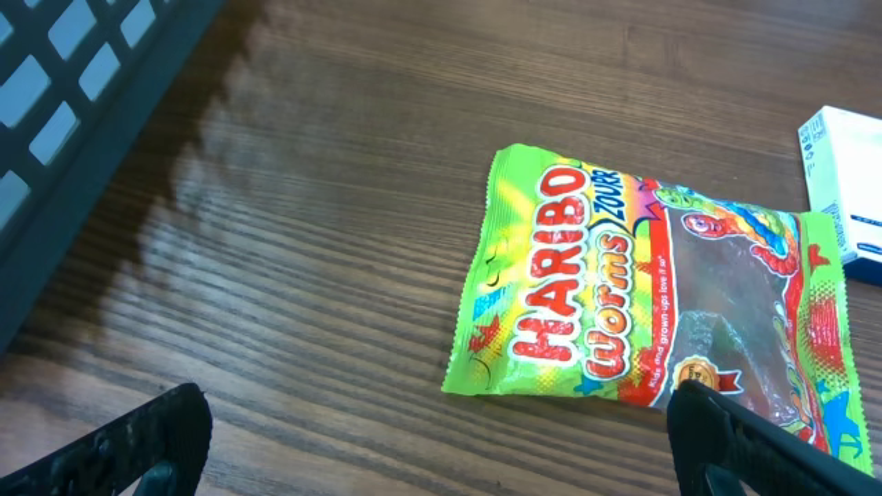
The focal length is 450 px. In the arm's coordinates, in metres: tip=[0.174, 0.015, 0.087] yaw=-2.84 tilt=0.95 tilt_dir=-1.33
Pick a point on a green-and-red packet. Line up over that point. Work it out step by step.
Green-and-red packet: at (648, 287)
Going straight down, the gripper lands at: (419, 445)
Offset right in the picture ~ 0.091 m
Offset up in the picture ~ 0.058 m
Picture right, in the arm's axes = (cos(yaw), sin(yaw)) = (cos(-2.84), sin(-2.84)) = (-0.955, -0.297)
Picture up, in the arm's axes = (-sin(yaw), cos(yaw)) = (0.297, -0.955)
Move = offset right * picture right + offset up * picture up = 0.091 * (-0.955, -0.297) + 0.058 * (0.297, -0.955) = (-0.070, -0.082) m
New position = tip + move = (0.174, 0.015) + (-0.070, -0.082) = (0.104, -0.067) m
Length of the move = sqrt((-0.070)**2 + (-0.082)**2) = 0.108 m
Lined up already (within 0.02 m)? 0.108 >= 0.02, so no
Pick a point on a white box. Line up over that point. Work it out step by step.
White box: at (841, 135)
Going straight down, the gripper lands at: (419, 445)
Offset right in the picture ~ 0.239 m
Offset up in the picture ~ 0.166 m
Picture right, in the arm's axes = (cos(yaw), sin(yaw)) = (cos(-2.84), sin(-2.84)) = (-0.955, -0.297)
Picture up, in the arm's axes = (-sin(yaw), cos(yaw)) = (0.297, -0.955)
Move = offset right * picture right + offset up * picture up = 0.239 * (-0.955, -0.297) + 0.166 * (0.297, -0.955) = (-0.179, -0.230) m
New position = tip + move = (0.174, 0.015) + (-0.179, -0.230) = (-0.005, -0.215) m
Length of the move = sqrt((-0.179)**2 + (-0.230)**2) = 0.291 m
Lined up already (within 0.02 m)? 0.291 >= 0.02, so no
